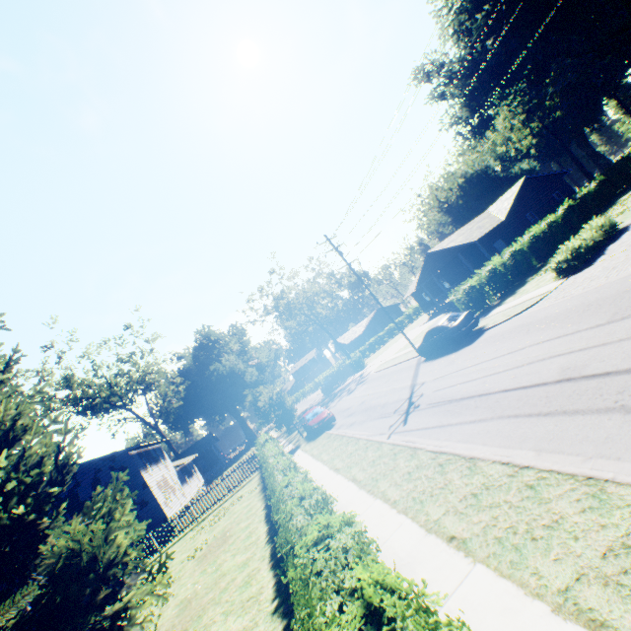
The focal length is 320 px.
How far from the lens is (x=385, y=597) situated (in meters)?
2.84

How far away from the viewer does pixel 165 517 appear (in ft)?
89.9

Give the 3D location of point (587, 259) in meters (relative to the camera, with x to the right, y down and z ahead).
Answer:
(13.73, -2.82, 15.95)

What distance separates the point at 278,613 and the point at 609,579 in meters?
6.54

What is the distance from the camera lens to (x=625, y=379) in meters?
6.15

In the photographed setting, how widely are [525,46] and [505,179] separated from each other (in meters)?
24.6

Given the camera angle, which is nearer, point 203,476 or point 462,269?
point 462,269

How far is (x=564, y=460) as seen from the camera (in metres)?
5.38

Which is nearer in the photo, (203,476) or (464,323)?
(464,323)

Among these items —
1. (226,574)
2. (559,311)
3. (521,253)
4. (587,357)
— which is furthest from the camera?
(521,253)

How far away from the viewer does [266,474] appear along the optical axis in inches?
461

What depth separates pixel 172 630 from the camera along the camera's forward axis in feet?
32.0

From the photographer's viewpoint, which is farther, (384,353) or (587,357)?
(384,353)

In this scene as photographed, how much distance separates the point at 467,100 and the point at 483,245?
24527mm

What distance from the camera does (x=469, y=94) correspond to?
45812mm

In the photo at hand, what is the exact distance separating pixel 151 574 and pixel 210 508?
15546mm

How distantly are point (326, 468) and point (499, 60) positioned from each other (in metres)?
53.2

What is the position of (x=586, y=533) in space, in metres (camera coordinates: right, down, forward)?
(3.38, 2.73, 3.94)

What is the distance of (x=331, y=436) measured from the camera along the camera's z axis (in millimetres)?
18906

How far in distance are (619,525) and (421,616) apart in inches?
124

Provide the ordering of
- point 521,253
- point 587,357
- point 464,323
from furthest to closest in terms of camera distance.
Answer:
point 521,253, point 464,323, point 587,357

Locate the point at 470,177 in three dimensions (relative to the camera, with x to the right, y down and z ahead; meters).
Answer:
(29.52, -26.14, 59.97)

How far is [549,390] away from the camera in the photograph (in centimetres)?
758
